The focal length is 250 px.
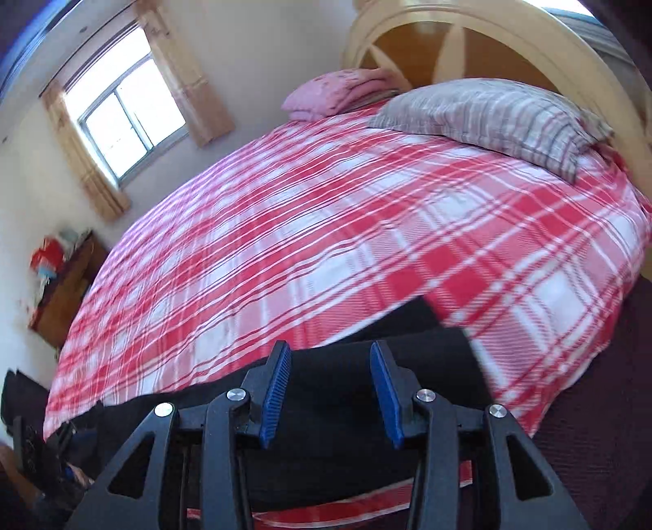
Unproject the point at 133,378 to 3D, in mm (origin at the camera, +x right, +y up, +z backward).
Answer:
(-347, -173, -322)

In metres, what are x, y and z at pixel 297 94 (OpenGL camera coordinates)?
(-0.164, 0.998, -1.064)

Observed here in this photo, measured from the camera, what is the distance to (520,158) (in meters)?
0.279

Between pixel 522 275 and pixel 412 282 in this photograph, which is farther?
pixel 412 282

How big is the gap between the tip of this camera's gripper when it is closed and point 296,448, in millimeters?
72

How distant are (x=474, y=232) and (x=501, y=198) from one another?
0.244 ft

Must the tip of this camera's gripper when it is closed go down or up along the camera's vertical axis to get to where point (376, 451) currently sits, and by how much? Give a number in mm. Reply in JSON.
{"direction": "down", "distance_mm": 60}

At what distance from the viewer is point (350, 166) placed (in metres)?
0.506

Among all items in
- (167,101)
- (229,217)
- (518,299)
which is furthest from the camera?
(167,101)

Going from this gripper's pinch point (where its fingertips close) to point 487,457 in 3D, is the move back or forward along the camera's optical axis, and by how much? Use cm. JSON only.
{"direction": "back", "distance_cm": 8.4}

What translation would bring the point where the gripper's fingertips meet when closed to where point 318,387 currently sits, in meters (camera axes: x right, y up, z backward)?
(-0.007, -0.029, -0.015)

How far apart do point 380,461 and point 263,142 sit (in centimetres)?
130.8

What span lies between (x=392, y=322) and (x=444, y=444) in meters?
0.136

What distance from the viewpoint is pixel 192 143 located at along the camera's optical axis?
1797mm

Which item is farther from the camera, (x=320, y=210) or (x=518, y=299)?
(x=320, y=210)

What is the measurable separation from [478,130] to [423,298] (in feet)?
1.307

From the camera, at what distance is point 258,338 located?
0.816 feet

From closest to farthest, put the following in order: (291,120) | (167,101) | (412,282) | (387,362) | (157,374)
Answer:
(387,362) → (412,282) → (157,374) → (291,120) → (167,101)

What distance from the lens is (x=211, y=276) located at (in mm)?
418

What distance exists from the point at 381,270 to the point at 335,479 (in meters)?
0.183

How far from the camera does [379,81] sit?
34.31 inches

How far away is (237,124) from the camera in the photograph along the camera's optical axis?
1817 millimetres

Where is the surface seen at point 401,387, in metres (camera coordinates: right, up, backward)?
(0.025, -0.037, -0.079)

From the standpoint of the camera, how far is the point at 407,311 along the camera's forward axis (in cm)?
18.5

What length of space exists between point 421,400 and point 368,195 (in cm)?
36.7

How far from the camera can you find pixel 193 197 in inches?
35.06
